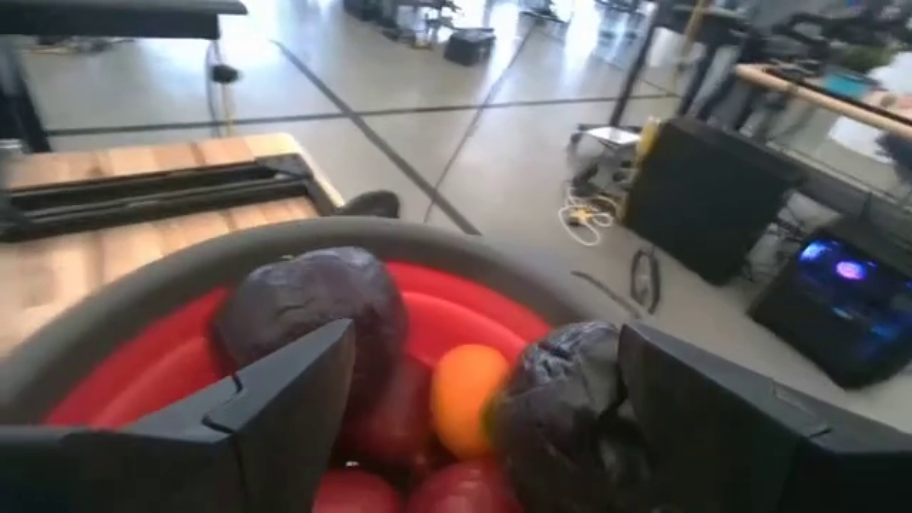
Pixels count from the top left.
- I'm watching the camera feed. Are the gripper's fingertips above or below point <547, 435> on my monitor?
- above
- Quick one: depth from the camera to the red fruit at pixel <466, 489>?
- 0.141 metres
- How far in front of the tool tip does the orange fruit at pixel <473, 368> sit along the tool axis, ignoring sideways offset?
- 0.044 metres
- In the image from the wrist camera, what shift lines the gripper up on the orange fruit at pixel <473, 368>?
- left: 0.003 metres, down: 0.038 metres
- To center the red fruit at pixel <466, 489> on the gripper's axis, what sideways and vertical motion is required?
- left: 0.006 metres, down: 0.060 metres
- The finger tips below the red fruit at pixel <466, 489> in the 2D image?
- no
